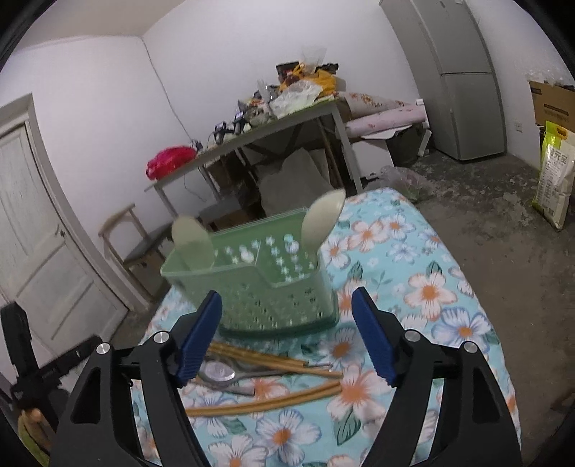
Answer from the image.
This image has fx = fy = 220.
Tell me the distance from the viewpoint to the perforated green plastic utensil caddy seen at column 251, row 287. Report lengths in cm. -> 20.9 cm.
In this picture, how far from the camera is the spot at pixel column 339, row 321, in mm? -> 257 mm.
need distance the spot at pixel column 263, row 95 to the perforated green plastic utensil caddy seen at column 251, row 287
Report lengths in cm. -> 142.1 cm.
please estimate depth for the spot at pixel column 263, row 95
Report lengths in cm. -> 123.4 cm.
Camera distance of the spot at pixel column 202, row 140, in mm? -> 2263 mm.
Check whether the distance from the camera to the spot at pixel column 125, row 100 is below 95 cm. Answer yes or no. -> No.
